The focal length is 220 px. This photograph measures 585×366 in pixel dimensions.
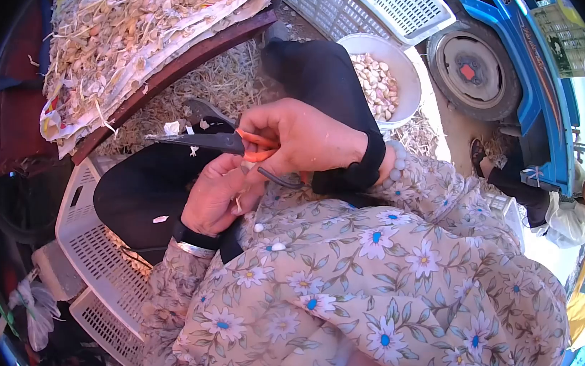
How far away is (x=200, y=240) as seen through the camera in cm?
24.2

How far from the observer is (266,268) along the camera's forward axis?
150 mm

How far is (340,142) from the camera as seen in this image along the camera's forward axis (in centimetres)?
19.5

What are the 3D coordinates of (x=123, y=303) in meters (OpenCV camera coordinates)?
(-0.539, 0.362, 0.454)

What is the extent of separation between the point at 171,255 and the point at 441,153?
1.005m

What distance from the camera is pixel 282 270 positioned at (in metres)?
0.149

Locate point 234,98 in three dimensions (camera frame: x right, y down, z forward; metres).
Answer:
(-0.184, -0.268, 0.635)

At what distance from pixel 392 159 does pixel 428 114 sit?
792 millimetres

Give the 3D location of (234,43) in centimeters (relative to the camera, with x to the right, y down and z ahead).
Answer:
(-15.0, -36.3, 46.7)

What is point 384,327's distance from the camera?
9.9cm

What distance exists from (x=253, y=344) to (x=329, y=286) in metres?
0.068

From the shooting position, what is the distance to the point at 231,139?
0.173 meters

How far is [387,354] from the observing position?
8.2 centimetres

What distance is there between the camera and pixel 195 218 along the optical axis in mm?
236

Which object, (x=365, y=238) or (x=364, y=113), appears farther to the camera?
(x=364, y=113)

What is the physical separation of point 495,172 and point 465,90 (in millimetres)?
456

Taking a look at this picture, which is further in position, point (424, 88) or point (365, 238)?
point (424, 88)

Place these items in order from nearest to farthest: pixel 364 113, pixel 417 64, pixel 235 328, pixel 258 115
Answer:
pixel 235 328 < pixel 258 115 < pixel 364 113 < pixel 417 64

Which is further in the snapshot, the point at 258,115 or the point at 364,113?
the point at 364,113

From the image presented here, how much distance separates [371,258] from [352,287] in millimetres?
25

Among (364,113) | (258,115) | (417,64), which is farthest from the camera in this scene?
(417,64)

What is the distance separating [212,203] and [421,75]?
995mm

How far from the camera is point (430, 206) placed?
19.9 cm
